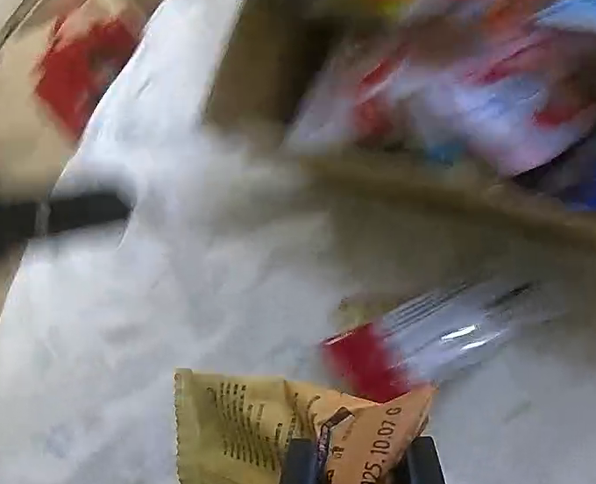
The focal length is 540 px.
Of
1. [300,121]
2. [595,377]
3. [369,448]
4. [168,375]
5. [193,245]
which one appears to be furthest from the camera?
[193,245]

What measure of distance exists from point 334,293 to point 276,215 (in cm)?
6.0

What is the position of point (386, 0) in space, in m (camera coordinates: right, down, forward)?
(0.030, -0.091, 0.185)

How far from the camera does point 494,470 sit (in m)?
0.188

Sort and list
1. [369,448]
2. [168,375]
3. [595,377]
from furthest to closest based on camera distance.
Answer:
1. [168,375]
2. [595,377]
3. [369,448]

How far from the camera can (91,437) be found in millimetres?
268

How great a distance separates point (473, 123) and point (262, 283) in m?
0.131

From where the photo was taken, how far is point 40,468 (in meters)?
0.271

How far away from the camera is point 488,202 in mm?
170

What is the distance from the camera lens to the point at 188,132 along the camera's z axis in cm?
36.0

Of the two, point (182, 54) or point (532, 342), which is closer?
point (532, 342)

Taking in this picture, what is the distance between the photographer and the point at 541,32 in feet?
0.565

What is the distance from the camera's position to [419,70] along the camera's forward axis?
21.5cm

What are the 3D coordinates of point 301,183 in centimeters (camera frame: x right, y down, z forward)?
(0.2, -3.2, 29.5)

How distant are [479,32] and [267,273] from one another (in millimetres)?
155

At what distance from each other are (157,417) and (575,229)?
0.692 ft

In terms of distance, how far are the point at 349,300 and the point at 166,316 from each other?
10.4 centimetres

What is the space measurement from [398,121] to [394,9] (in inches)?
1.97

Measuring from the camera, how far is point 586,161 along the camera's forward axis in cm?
19.6

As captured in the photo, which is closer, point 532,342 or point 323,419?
point 323,419

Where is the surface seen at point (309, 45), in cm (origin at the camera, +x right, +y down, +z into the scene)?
(0.4, -9.8, 25.6)

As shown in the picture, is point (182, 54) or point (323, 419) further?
point (182, 54)

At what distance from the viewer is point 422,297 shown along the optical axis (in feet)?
0.757
